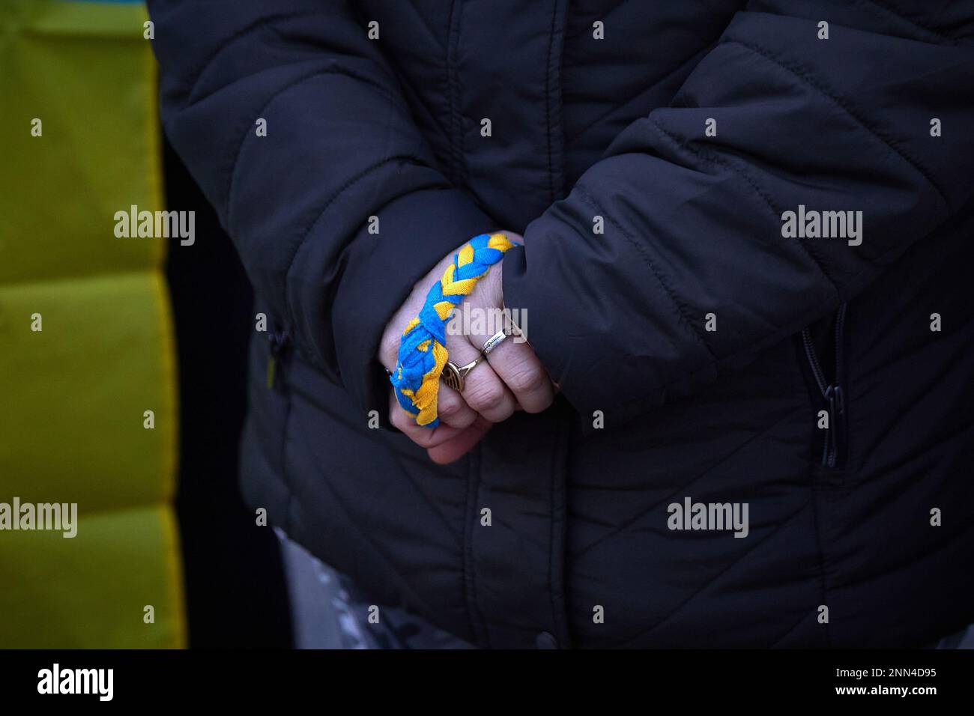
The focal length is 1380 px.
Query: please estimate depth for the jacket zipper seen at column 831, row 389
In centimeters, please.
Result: 77.0 cm.
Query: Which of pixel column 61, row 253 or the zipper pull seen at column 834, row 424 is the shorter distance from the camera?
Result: The zipper pull seen at column 834, row 424.
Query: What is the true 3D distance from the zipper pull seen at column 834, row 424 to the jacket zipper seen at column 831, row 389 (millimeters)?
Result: 20 mm.
